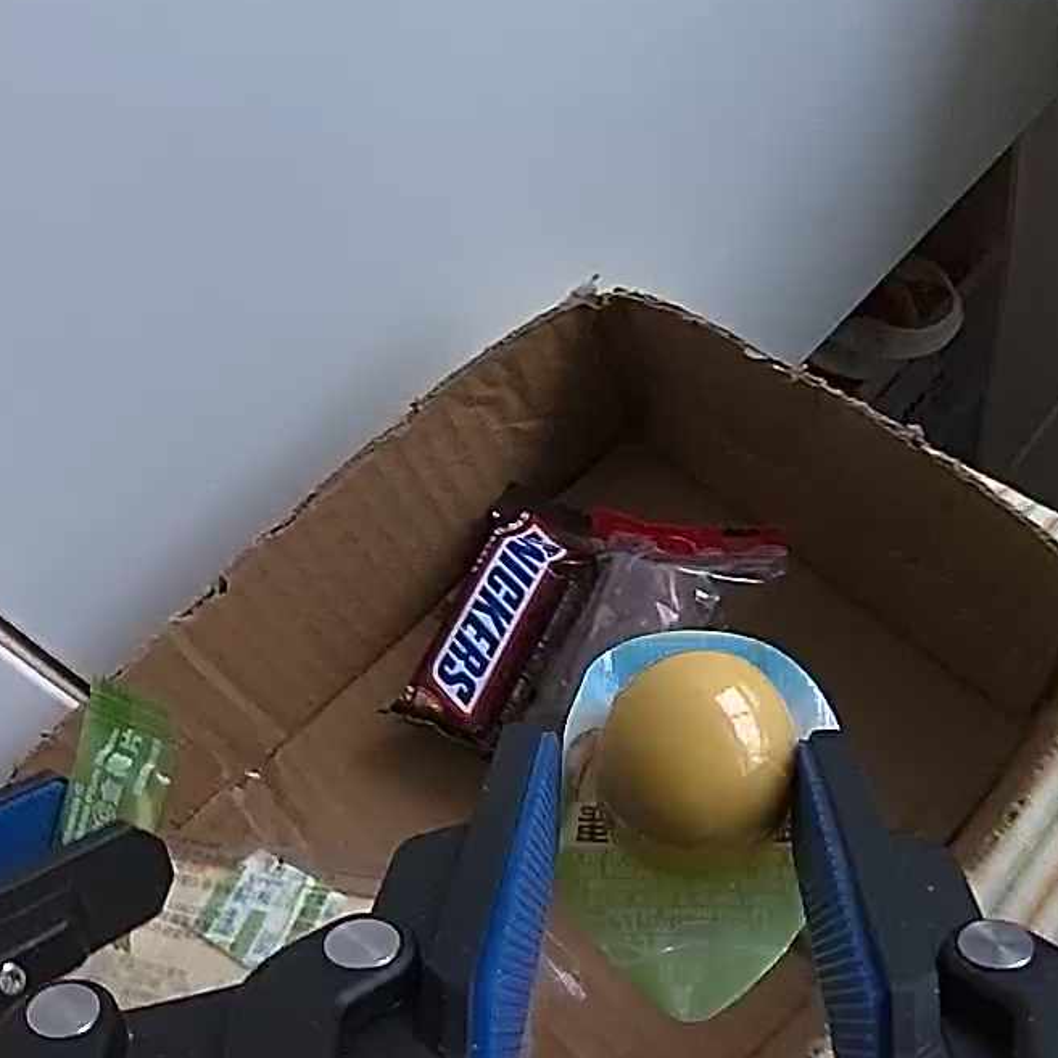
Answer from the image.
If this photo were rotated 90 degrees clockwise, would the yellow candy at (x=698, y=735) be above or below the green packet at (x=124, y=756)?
below
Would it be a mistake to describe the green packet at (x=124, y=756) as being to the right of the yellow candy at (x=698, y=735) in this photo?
yes
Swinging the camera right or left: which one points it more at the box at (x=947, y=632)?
right
